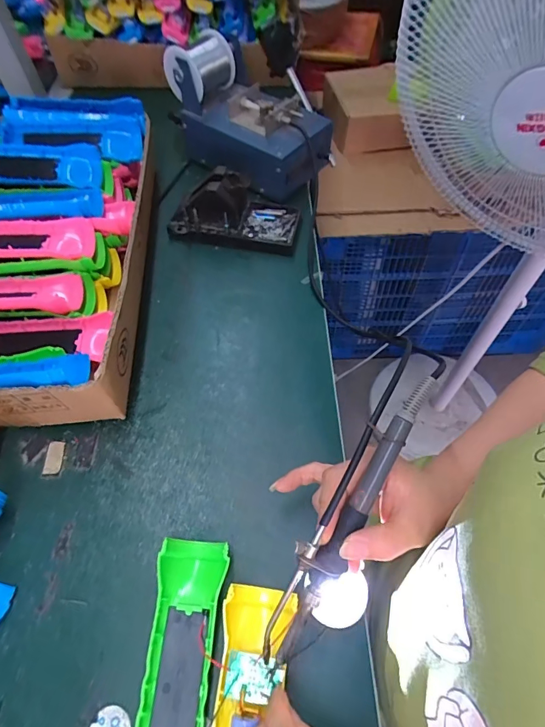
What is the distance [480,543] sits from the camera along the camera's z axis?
0.195m

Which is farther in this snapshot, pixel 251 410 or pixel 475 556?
pixel 251 410

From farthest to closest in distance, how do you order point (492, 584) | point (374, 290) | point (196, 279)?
point (374, 290), point (196, 279), point (492, 584)

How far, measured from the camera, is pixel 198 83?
512 millimetres

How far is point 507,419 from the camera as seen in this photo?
32.9 centimetres

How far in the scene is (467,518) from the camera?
208 mm

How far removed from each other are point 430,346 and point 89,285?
108.2 centimetres

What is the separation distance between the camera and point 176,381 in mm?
409

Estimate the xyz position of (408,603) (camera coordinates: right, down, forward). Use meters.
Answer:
(0.082, 0.144, 0.243)

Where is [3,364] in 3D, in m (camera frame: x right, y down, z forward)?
(-0.239, 0.001, 0.360)

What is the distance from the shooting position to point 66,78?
2.344 feet

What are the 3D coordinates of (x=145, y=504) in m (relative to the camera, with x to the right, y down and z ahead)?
(-0.108, 0.120, 0.346)

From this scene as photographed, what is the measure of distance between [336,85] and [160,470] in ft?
3.154

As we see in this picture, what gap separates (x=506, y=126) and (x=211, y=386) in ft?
1.258

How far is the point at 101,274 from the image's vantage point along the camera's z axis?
16.98 inches

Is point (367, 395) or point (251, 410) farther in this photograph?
point (367, 395)

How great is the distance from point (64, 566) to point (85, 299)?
252mm

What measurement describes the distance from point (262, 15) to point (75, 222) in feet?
1.806

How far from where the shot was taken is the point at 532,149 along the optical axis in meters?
0.391

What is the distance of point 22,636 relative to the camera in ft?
0.969

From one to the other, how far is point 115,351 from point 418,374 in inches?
44.40

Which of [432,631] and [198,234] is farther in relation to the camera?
[198,234]

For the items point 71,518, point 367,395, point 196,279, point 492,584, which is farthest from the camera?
point 367,395
